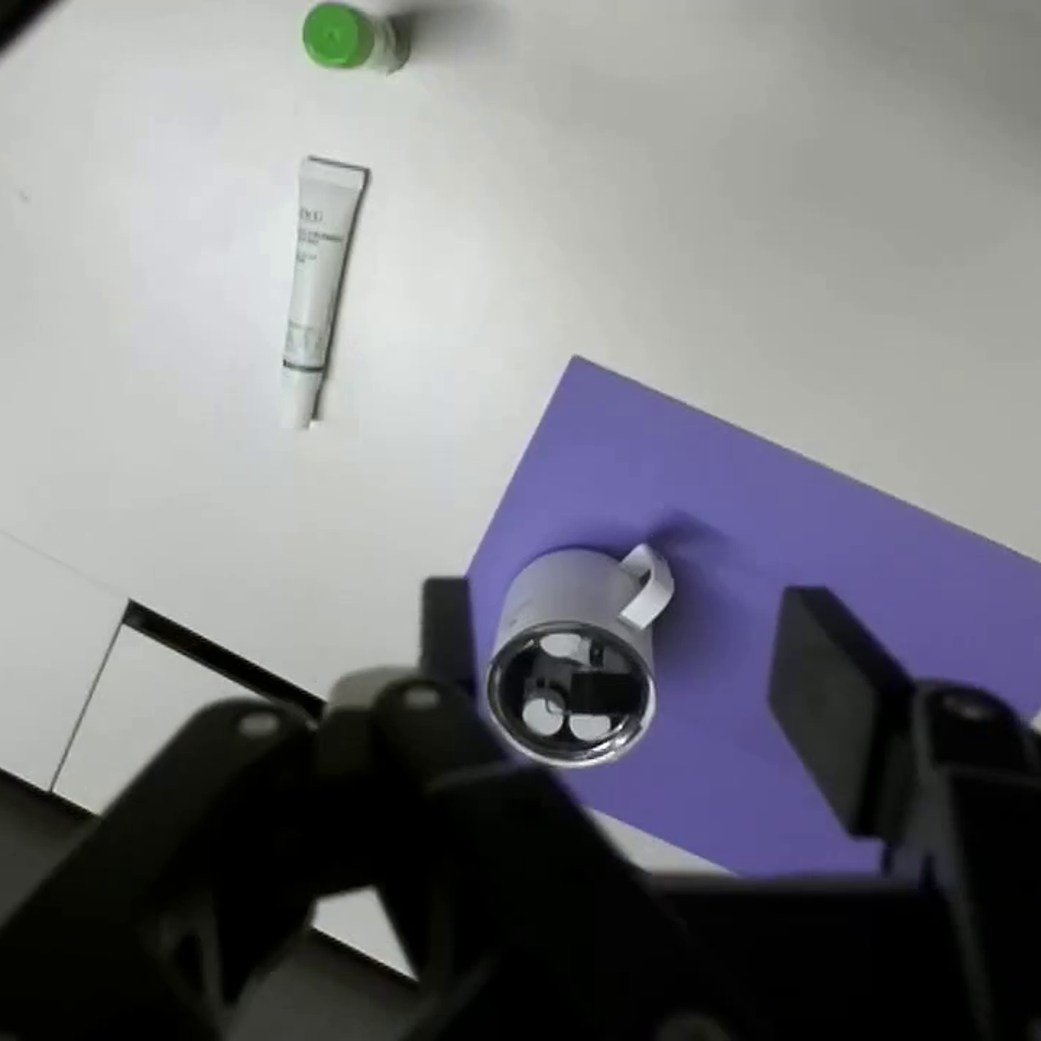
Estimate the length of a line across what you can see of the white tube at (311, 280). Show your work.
True size ≈ 12.8 cm
Opposite edges: (287, 403), (335, 162)
Size in the image = √((335 - 287)² + (403 - 162)²) = 246 px
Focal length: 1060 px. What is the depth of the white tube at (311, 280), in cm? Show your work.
Depth = focal length × true size / size in the image = 1060 × 12.8 / 246 = 55.2 cm
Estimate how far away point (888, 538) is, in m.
0.575
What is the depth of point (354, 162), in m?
0.548
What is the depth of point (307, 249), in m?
0.556
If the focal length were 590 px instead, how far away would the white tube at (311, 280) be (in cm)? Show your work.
Depth = focal length × true size / size in the image = 590 × 12.8 / 246 = 30.7 cm
